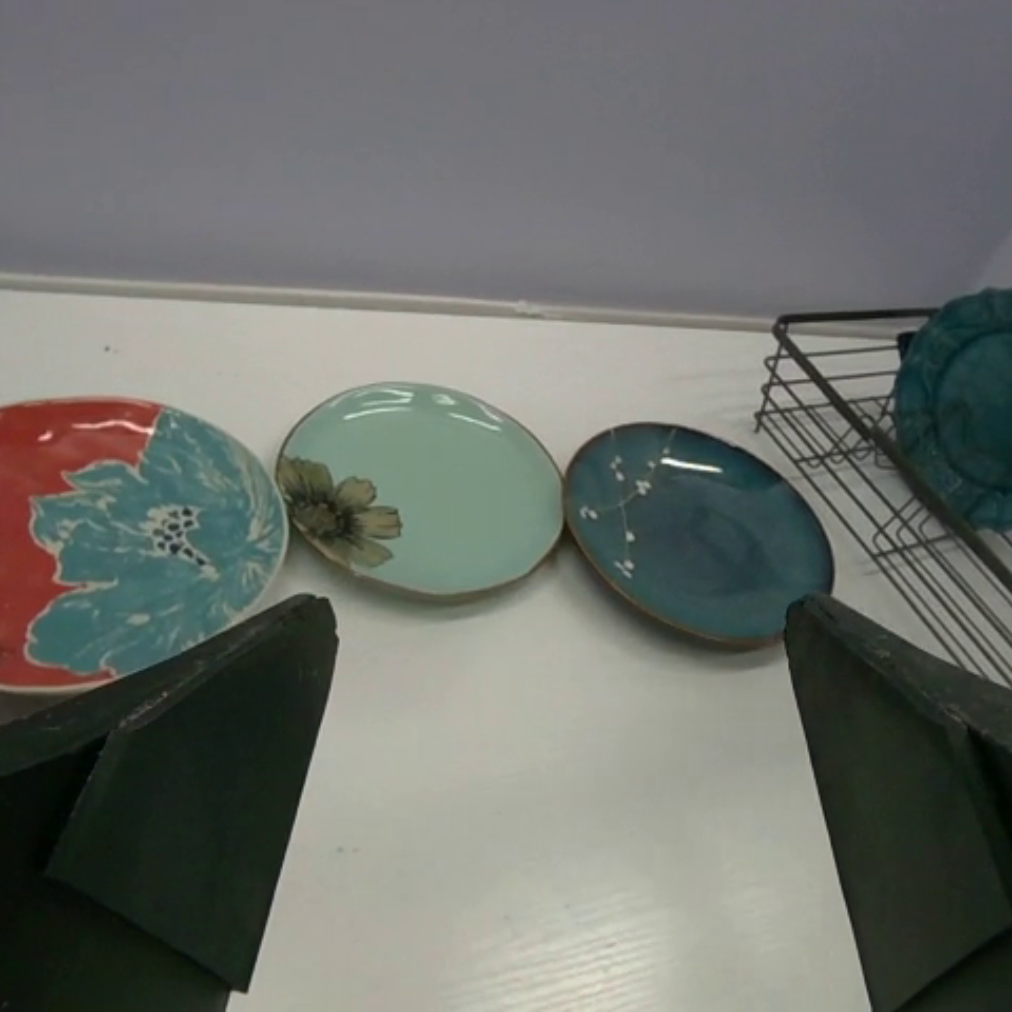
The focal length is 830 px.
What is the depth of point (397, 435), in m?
0.60
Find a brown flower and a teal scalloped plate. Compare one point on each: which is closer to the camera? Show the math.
Brown flower: at (340, 515), depth ≈ 53.5 cm
Teal scalloped plate: at (1008, 405), depth ≈ 68.9 cm
Depths: 53.5 < 68.9
Closer to the camera: brown flower
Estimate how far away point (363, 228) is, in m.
0.69
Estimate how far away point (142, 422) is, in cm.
52.1
